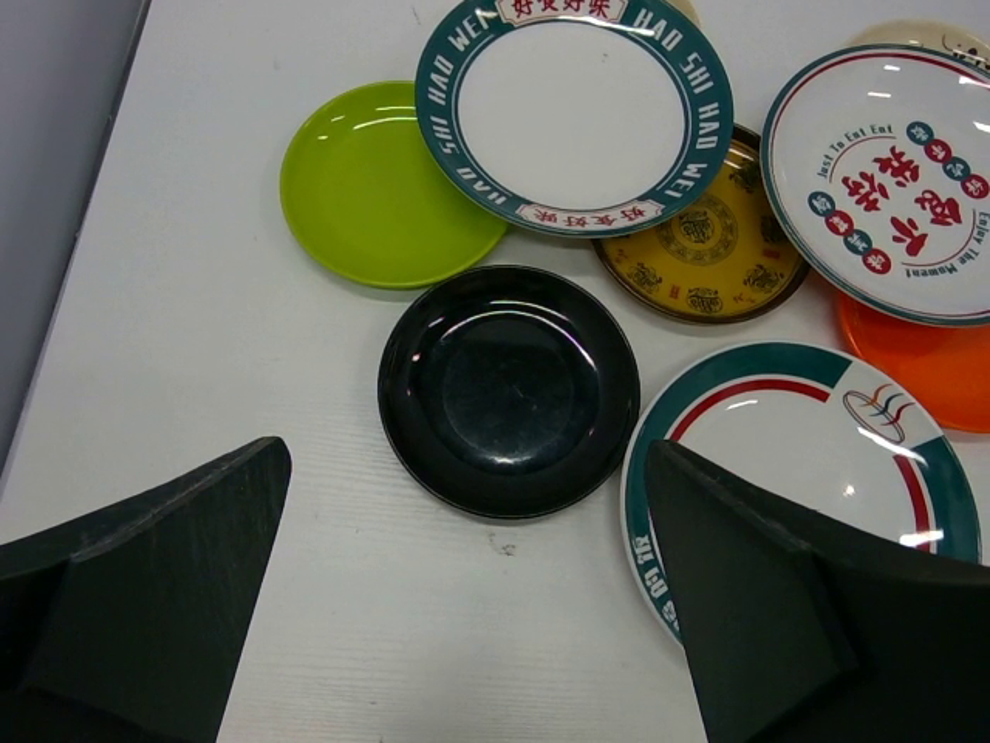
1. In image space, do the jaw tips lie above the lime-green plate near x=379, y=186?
No
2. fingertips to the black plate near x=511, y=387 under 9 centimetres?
No
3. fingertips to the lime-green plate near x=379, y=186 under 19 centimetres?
No
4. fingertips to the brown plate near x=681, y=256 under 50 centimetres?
Yes
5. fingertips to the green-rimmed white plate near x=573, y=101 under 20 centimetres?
No
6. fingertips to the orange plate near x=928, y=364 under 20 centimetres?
No
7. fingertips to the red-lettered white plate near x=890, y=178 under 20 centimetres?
No
